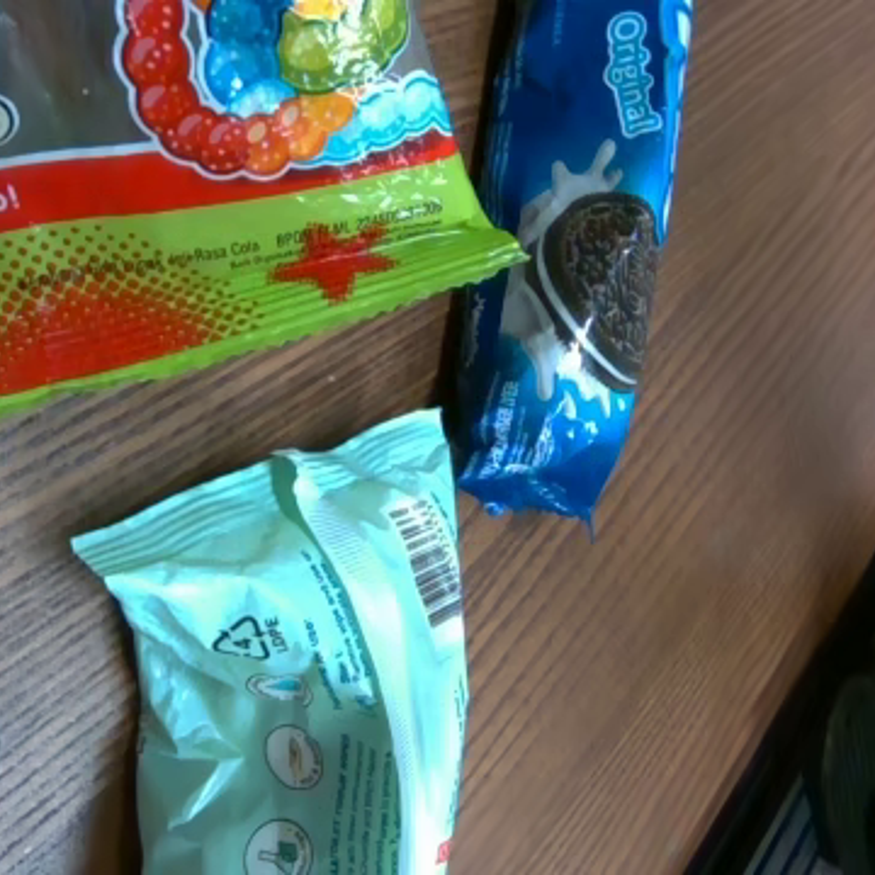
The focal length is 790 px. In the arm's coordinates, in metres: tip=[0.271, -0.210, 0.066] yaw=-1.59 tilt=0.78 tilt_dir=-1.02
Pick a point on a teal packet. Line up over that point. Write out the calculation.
Teal packet: pixel (285, 574)
Spot straight below the gripper: (227, 634)
Gap right in the image ≈ 0.010 m
Gap up in the image ≈ 0.009 m
Image right, in the arm's axes = (cos(yaw), sin(yaw)) = (cos(-1.59), sin(-1.59)) = (-0.019, -1.000)
Image up, in the arm's axes = (-sin(yaw), cos(yaw)) = (1.000, -0.019)
Move = gap right · image right + gap up · image up = 0.010 · (-0.019, -1.000) + 0.009 · (1.000, -0.019) = (0.009, -0.010) m
Goal = tip + move = (0.271, -0.210) + (0.009, -0.010) = (0.280, -0.220) m
Length of the move = √(0.009² + (-0.010)²) = 0.013 m
Lined up before moving (within 0.02 m)? 0.013 < 0.02, so yes
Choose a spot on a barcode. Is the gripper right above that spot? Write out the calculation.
Barcode: pixel (421, 523)
Spot straight below the gripper: (227, 634)
Gap right in the image ≈ 0.046 m
Gap up in the image ≈ 0.013 m
Image right, in the arm's axes = (cos(yaw), sin(yaw)) = (cos(-1.59), sin(-1.59)) = (-0.019, -1.000)
Image up, in the arm's axes = (-sin(yaw), cos(yaw)) = (1.000, -0.019)
Move = gap right · image right + gap up · image up = 0.046 · (-0.019, -1.000) + 0.013 · (1.000, -0.019) = (0.012, -0.046) m
Goal = tip + move = (0.271, -0.210) + (0.012, -0.046) = (0.283, -0.256) m
Length of the move = √(0.012² + (-0.046)²) = 0.048 m
Lined up (within 0.02 m)? 0.048 ≥ 0.02, so no
